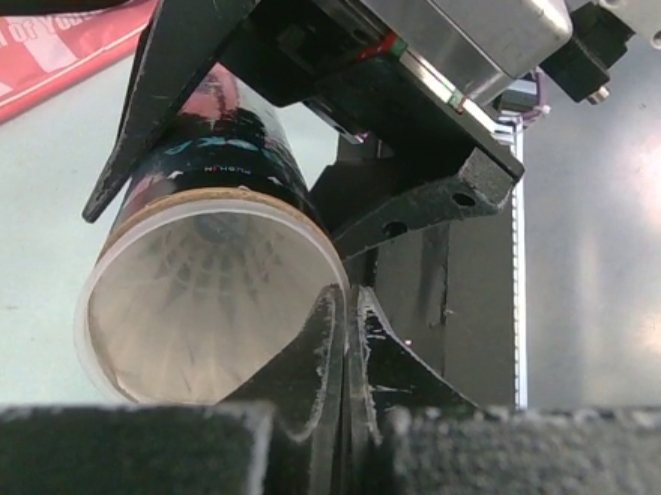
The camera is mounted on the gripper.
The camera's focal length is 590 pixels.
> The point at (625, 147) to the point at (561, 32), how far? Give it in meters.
0.510 meters
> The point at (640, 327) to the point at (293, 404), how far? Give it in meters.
0.493 meters
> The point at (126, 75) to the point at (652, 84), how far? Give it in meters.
0.514 meters
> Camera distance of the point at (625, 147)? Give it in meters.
0.549 meters
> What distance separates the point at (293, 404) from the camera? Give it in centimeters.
7.7 centimeters
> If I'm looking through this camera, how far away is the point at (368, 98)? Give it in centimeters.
18.3 centimeters
